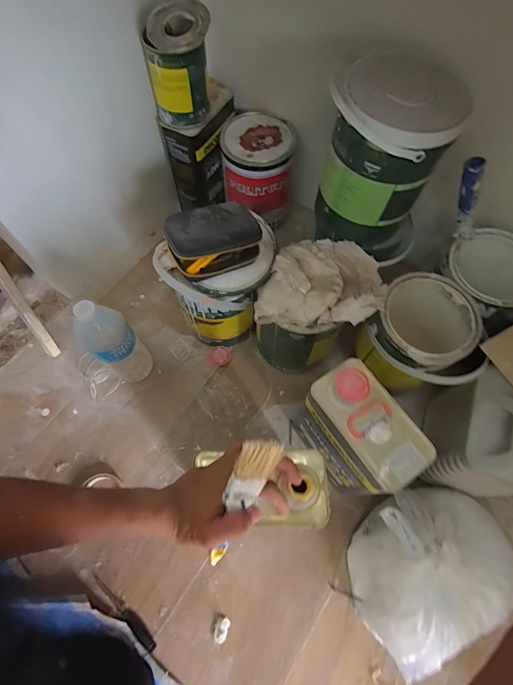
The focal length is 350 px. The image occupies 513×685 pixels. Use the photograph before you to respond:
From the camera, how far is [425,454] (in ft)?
1.507

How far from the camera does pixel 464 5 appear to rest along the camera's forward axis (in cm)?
49.0

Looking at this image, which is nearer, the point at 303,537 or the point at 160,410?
the point at 303,537

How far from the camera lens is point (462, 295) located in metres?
0.599

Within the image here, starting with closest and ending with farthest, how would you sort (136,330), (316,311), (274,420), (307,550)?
(316,311) → (307,550) → (274,420) → (136,330)

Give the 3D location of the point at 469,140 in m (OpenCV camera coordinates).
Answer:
(0.368, -0.347, 0.611)

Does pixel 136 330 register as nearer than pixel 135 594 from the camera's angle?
No

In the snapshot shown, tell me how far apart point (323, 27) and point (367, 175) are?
1.093ft

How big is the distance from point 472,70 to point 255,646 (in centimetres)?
96.2

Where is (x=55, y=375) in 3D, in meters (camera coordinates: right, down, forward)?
(-0.417, 0.068, 0.736)

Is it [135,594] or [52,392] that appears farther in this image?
[52,392]

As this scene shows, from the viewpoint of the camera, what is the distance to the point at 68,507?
33.7 cm

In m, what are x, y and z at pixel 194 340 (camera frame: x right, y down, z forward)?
(-0.135, -0.004, 0.775)

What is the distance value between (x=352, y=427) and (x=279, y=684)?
0.435 m

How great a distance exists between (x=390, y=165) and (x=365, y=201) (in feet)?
0.235

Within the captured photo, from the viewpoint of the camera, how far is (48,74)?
674 mm

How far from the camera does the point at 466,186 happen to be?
523 millimetres

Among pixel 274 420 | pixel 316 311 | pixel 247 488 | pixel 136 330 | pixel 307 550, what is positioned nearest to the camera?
pixel 247 488

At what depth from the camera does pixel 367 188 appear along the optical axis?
0.525 m

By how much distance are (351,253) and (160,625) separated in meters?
0.692

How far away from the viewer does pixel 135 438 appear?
27.36 inches

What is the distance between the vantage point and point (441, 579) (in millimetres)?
491

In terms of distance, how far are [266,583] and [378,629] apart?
181mm
